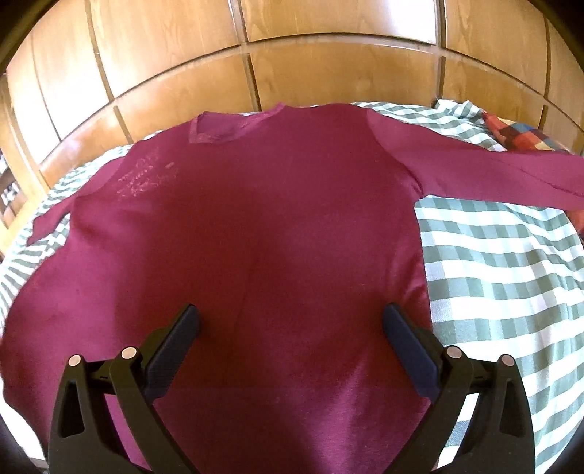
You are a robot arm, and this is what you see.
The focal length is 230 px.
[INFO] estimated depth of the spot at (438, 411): 39 millimeters
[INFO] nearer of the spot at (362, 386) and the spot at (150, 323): the spot at (362, 386)
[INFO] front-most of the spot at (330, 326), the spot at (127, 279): the spot at (330, 326)
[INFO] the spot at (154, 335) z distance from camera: 74 millimeters
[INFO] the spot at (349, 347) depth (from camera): 94 millimeters
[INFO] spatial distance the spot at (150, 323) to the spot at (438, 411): 143 millimeters
